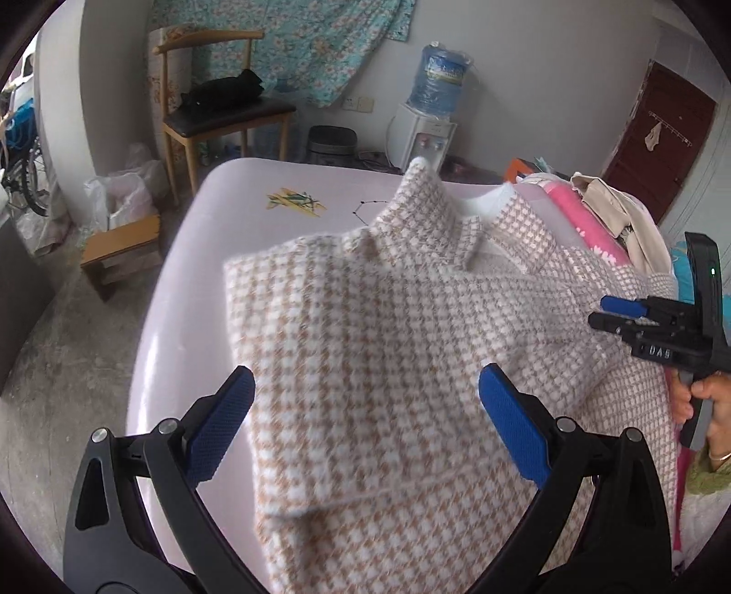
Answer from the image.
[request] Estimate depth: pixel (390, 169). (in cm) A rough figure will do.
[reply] 144 centimetres
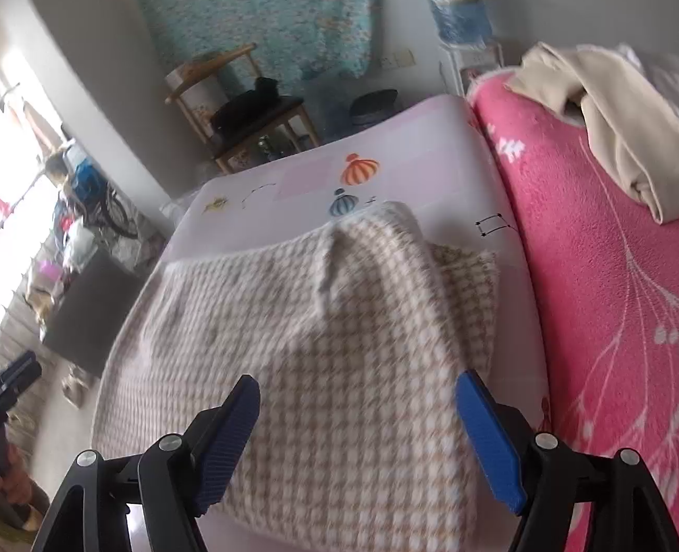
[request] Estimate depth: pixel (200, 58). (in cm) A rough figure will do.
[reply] 128 centimetres
